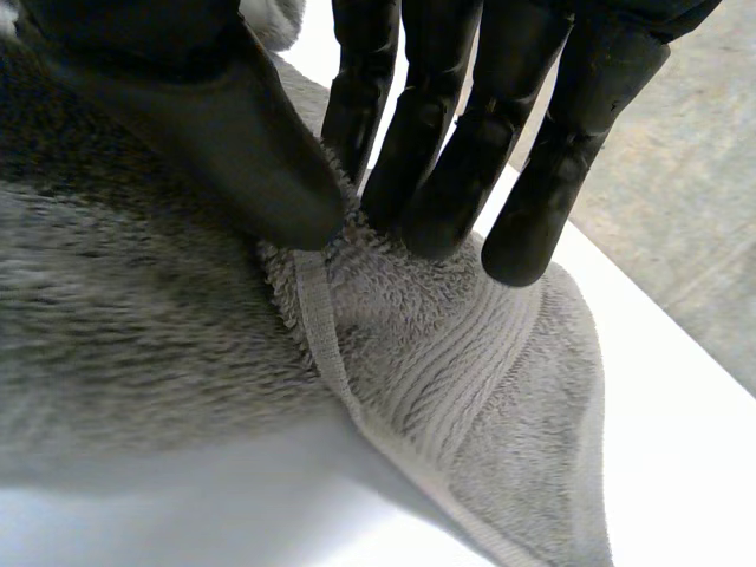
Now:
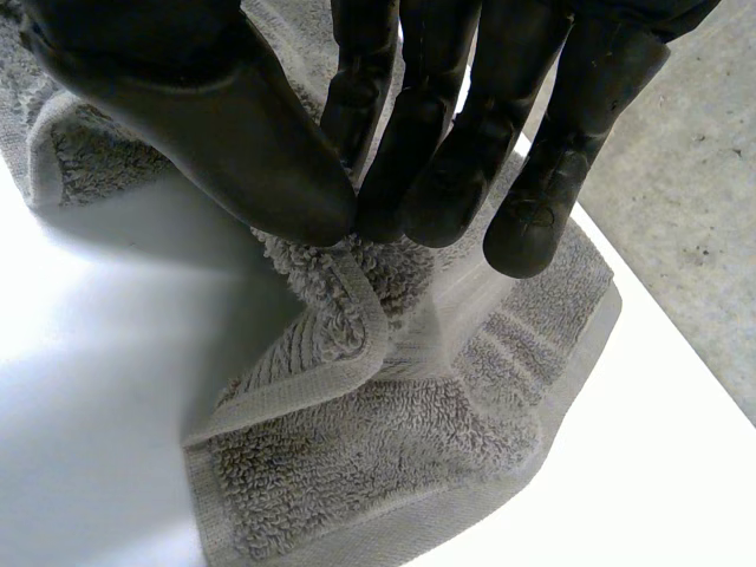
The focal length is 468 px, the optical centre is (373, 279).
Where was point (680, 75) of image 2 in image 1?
out of view
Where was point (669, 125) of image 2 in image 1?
out of view
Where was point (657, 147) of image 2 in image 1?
out of view
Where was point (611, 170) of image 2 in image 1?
[746, 315]
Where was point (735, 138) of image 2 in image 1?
out of view
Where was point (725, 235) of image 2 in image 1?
out of view
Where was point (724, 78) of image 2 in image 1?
out of view
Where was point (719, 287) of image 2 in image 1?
out of view
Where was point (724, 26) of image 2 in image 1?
out of view
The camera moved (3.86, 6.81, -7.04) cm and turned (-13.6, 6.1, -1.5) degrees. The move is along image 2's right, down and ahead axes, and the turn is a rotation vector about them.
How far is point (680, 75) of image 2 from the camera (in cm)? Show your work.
In image 1: out of view, so can't triangulate
Depth ≈ 55.2 cm
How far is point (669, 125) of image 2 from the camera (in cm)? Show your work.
In image 1: out of view, so can't triangulate
Depth ≈ 56.4 cm
